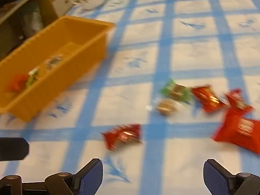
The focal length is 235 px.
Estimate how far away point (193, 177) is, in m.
0.259
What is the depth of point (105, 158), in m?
0.302
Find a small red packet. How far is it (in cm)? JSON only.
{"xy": [122, 135], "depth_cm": 30.5}
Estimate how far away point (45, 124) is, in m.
0.373
